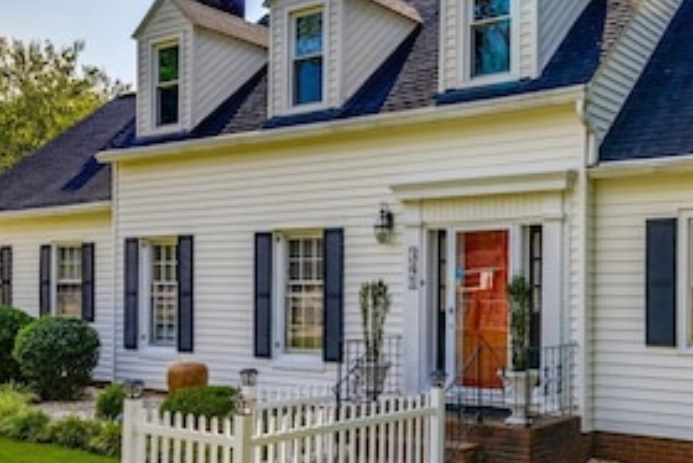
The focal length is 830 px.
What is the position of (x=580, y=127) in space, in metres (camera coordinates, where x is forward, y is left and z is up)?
(9.14, -2.67, 1.19)

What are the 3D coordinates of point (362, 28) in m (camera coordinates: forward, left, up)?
(12.31, -0.27, 3.01)

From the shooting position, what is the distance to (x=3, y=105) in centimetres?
3222

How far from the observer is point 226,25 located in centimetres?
1473

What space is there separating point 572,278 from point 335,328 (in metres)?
3.78

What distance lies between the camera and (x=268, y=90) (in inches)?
523

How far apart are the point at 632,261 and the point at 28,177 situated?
15.1 meters

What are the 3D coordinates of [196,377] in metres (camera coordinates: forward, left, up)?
(12.72, 2.12, -2.12)

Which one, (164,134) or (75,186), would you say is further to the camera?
(75,186)

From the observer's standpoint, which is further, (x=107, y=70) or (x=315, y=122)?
(x=107, y=70)

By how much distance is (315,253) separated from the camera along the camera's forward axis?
12.3 meters

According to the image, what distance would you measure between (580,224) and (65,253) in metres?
11.6

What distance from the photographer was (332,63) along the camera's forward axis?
12184 mm

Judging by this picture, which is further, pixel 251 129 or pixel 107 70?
pixel 107 70

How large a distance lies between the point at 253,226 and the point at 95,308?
4818 mm

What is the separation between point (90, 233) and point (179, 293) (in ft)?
11.8

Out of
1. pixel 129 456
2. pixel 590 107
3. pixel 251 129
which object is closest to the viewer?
pixel 129 456

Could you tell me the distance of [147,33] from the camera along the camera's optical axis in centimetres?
1470

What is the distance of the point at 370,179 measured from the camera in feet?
37.5

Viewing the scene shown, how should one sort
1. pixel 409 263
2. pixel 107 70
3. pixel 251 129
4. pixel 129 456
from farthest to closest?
pixel 107 70, pixel 251 129, pixel 409 263, pixel 129 456

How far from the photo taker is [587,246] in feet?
30.0

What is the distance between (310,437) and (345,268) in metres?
4.46

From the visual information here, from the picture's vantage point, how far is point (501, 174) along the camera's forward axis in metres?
9.77
